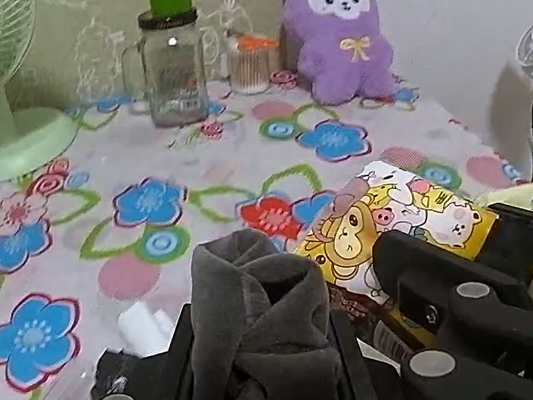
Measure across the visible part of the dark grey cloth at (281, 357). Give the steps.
Actual span ≈ 2.8 cm
Edge pixels: (192, 357), (338, 357)
Span in pixels = 338 − 192 = 146 px
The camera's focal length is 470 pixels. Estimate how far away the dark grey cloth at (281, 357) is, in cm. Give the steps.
Depth = focal length × actual span / span in pixels = 470 × 2.8 / 146 = 9.0 cm
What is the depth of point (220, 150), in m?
0.517
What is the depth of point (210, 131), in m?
0.556
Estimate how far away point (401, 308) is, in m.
0.110
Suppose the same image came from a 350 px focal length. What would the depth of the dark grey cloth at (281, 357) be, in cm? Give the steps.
Depth = focal length × actual span / span in pixels = 350 × 2.8 / 146 = 6.7 cm
